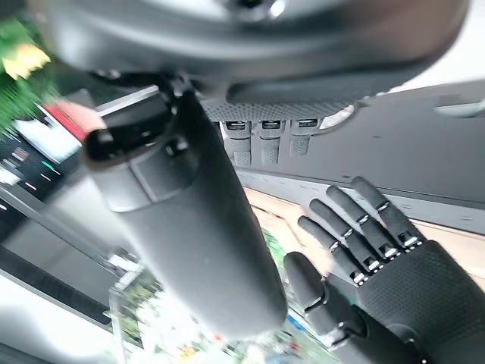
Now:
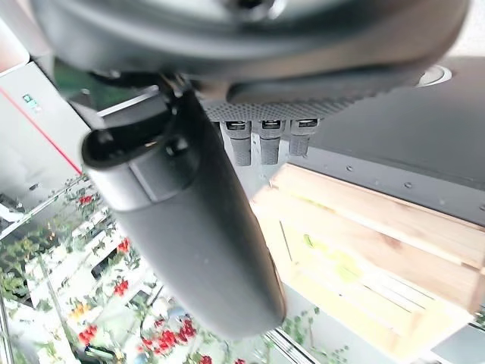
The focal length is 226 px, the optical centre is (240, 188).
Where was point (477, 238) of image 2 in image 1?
out of view
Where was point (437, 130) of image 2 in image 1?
out of view
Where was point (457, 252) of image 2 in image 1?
out of view
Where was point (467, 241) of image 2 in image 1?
out of view
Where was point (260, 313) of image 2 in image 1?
on the gripper
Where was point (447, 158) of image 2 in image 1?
out of view
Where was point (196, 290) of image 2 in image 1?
on the gripper
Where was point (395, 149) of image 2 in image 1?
out of view
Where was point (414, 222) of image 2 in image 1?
out of view
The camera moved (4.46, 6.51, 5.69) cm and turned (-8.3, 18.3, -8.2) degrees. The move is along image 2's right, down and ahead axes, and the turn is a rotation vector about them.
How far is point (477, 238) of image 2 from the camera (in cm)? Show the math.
Match in image 1: out of view, so can't triangulate
Depth ≈ 29.3 cm
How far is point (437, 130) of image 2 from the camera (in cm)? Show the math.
Match in image 1: out of view, so can't triangulate
Depth ≈ 35.4 cm
